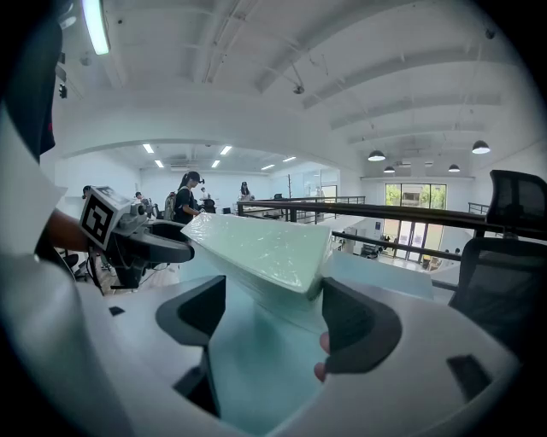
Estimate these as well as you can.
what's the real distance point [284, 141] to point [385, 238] Approximately 7.65 metres
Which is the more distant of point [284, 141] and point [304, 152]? Point [304, 152]
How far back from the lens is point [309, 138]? Approximately 3.46 metres
